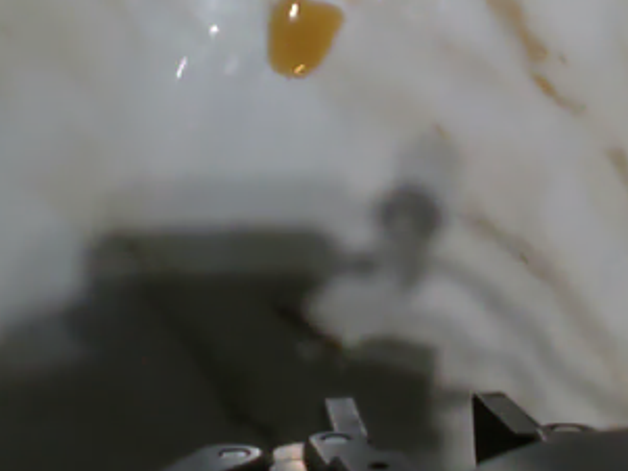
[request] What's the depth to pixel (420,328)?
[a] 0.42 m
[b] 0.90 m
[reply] a
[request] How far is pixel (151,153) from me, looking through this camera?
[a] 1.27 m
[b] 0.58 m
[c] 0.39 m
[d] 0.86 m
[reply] c
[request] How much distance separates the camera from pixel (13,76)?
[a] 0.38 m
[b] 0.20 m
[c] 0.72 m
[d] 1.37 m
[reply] a
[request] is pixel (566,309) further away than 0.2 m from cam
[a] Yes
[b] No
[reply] a
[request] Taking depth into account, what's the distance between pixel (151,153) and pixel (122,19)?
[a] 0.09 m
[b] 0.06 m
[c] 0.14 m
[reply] b
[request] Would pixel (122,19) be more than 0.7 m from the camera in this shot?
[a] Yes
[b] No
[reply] b
